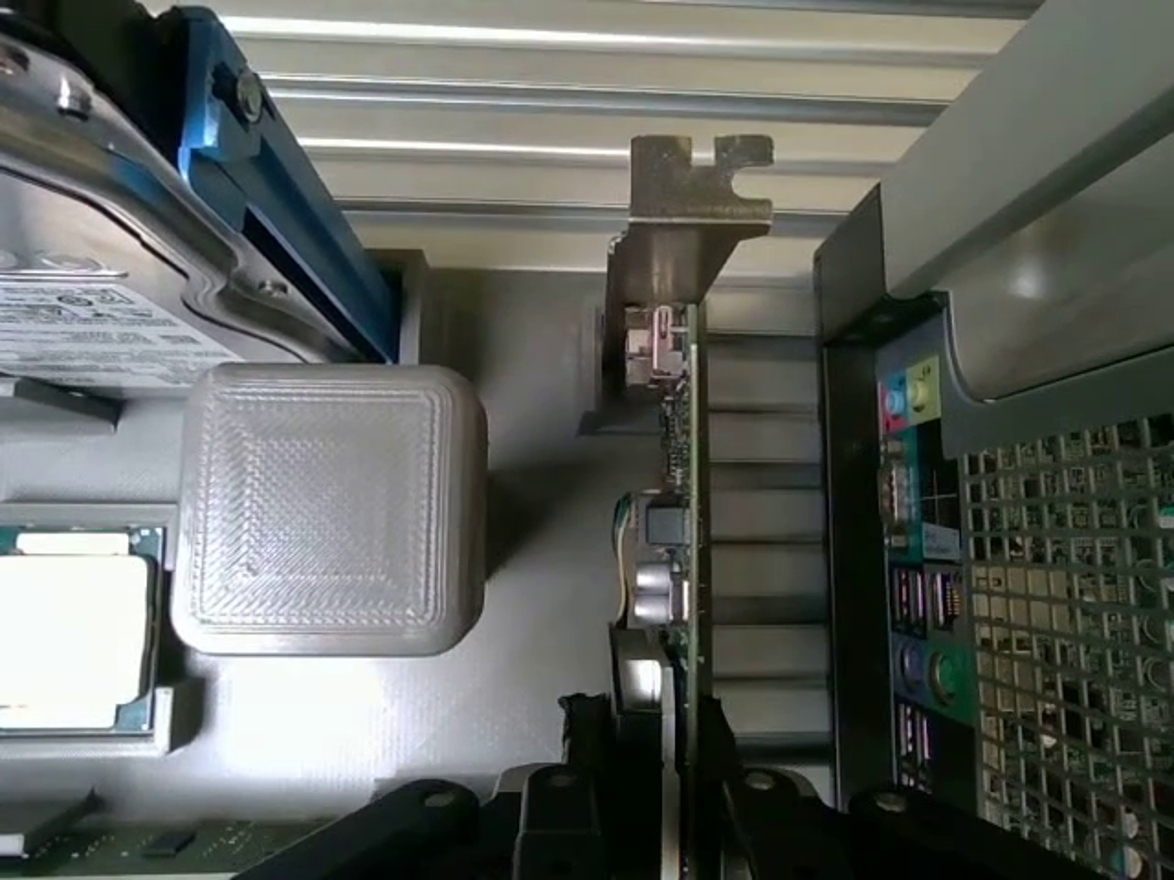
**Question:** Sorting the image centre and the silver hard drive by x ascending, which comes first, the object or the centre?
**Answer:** the object

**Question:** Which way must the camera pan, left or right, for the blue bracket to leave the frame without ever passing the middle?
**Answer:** right

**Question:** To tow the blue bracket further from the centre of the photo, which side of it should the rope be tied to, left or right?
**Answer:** left

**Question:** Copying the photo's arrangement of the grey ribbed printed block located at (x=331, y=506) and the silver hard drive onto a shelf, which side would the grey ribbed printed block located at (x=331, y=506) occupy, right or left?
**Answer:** right

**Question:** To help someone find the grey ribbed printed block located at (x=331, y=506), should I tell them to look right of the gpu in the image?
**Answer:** no

